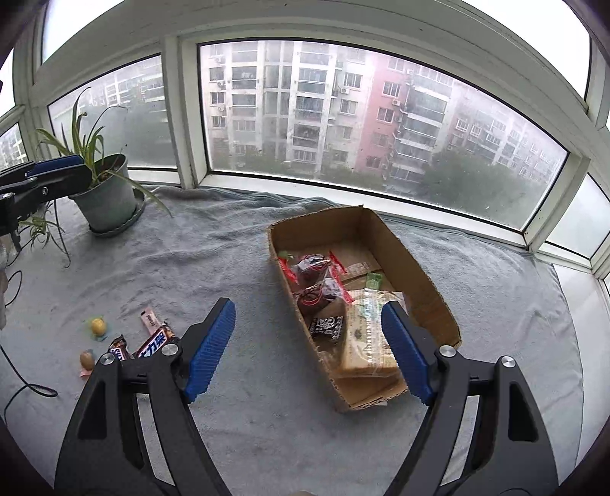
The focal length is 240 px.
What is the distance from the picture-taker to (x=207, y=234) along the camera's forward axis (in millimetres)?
373

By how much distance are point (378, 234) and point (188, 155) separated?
0.378m

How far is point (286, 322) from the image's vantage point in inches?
11.20

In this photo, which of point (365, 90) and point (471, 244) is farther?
point (471, 244)

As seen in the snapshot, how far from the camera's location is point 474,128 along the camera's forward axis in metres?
0.316

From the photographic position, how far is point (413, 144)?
37.2 cm

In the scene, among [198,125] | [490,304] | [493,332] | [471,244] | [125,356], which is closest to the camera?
[125,356]

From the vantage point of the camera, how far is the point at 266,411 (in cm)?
20.4

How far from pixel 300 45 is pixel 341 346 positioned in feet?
1.397

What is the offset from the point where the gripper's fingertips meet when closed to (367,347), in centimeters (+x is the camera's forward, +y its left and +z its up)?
(9.3, -6.3, -7.5)

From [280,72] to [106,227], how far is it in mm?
426

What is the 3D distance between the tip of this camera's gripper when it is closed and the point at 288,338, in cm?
16.4

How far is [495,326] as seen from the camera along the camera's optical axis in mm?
284

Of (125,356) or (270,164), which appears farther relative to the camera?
(270,164)

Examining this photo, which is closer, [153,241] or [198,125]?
[153,241]

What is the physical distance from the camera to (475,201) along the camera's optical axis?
1.389ft

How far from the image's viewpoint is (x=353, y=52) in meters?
0.273

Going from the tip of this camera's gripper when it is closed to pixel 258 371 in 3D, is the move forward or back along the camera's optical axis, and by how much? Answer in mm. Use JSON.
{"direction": "forward", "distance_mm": 107}

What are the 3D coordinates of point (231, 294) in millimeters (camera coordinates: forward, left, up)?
(302, 102, -72)

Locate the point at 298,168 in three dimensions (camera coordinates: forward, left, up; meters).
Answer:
(0.445, 0.015, 0.142)

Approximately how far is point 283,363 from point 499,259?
0.495 m

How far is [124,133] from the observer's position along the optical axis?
401 millimetres

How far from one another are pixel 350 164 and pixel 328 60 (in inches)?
7.91

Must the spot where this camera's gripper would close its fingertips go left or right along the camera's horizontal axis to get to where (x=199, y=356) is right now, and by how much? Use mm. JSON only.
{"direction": "left", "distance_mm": 38}

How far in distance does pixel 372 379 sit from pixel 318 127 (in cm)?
39.6

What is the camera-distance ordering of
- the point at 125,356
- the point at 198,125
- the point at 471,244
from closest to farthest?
1. the point at 125,356
2. the point at 198,125
3. the point at 471,244

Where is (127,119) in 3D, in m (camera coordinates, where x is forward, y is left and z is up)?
(0.376, 0.419, 0.284)
